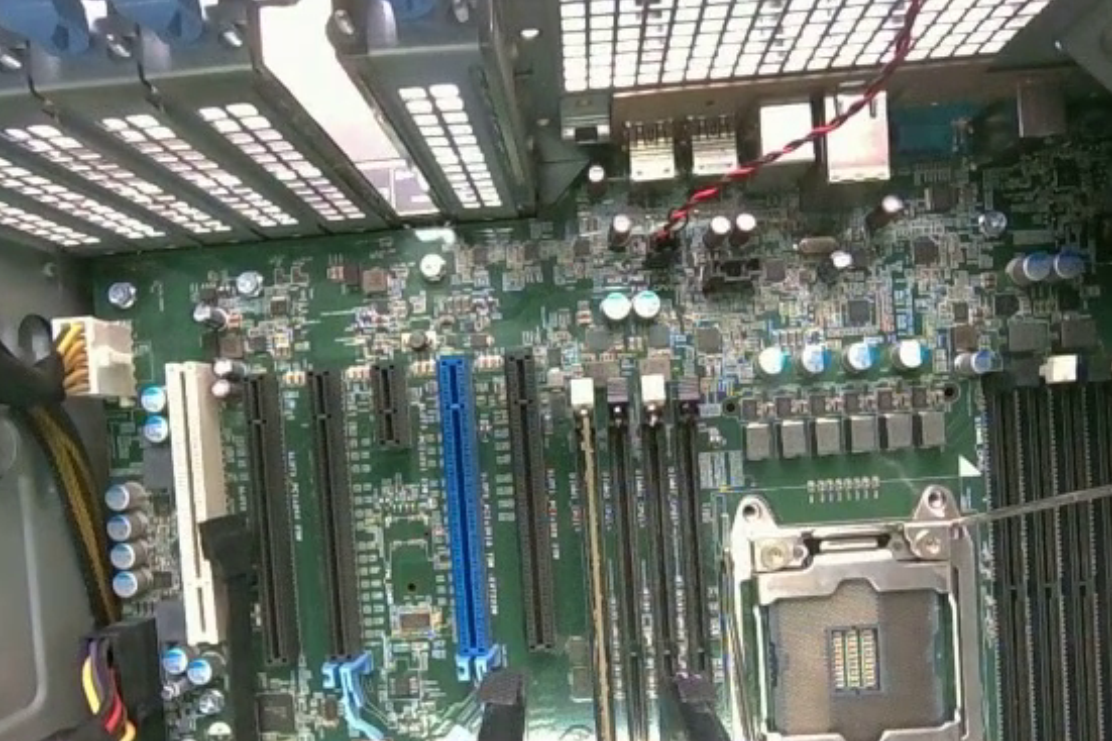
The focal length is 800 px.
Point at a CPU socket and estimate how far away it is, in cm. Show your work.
Location: (860, 610)
Edge pixels: (736, 645), (979, 632)
Span in pixels = sqrt((979 - 736)**2 + (645 - 632)**2) = 243 px
Real span ~ 7.4 cm
Distance = focal length * real span / span in pixels = 800 * 7.4 / 243 = 24.4 cm
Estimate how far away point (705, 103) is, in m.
0.217
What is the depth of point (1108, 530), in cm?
23.9
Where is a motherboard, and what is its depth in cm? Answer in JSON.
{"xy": [572, 449], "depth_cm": 24.7}
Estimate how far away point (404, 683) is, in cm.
25.0
